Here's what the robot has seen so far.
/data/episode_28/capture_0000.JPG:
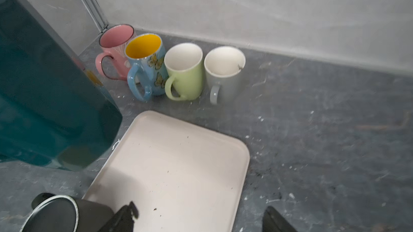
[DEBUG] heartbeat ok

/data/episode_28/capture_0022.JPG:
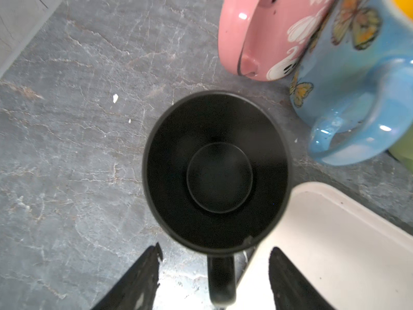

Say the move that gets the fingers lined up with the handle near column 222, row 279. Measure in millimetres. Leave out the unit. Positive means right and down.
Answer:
+6, +17
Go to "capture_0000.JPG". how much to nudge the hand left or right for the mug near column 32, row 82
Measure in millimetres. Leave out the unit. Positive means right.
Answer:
-96
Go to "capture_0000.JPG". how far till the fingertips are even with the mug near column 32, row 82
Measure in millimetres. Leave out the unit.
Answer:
38
